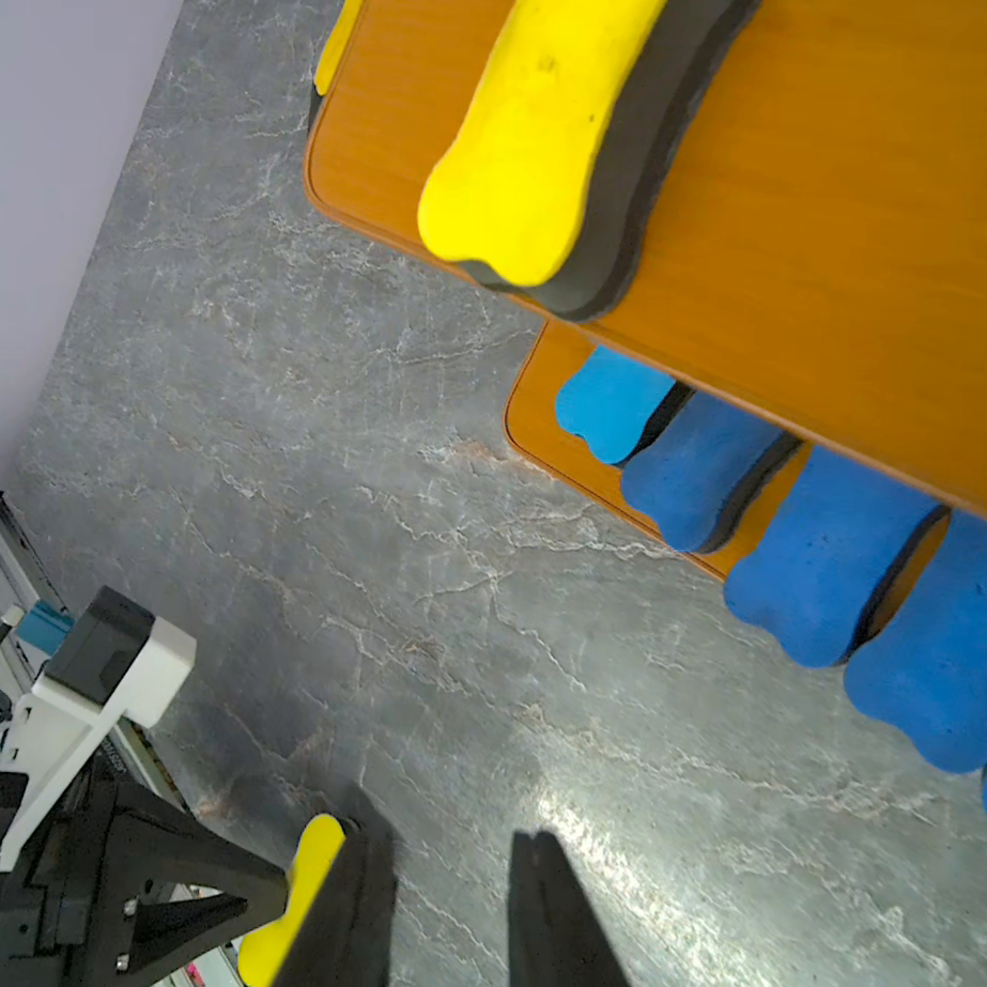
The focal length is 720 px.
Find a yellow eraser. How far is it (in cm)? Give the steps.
Pixel: (632, 9)
Edges: (504, 22), (692, 101)
Size in pixels = √((692 - 504)² + (101 - 22)²) = 204 px
Real size ≈ 3.6 cm
Depth = focal length × real size / size in pixels = 720 × 3.6 / 204 = 12.7 cm
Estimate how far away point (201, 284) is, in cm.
48.4
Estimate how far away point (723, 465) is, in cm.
22.7
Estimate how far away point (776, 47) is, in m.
0.122
